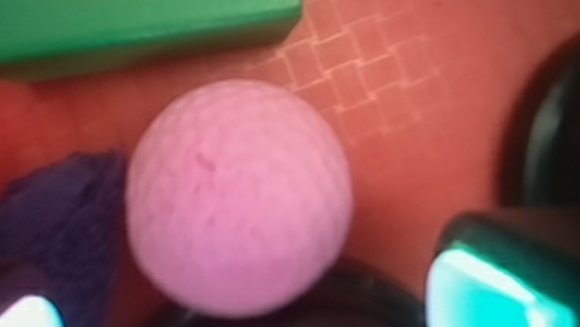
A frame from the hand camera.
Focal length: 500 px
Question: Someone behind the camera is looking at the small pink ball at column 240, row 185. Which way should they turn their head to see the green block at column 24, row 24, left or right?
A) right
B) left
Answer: B) left

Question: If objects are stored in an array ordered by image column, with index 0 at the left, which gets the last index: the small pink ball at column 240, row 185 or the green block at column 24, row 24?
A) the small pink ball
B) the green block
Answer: A) the small pink ball

